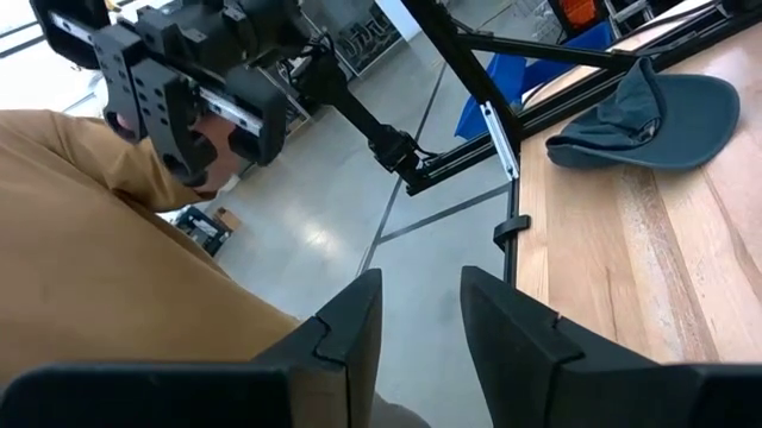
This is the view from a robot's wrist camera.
the hat width	20.3 centimetres
camera range to the hat	49.8 centimetres
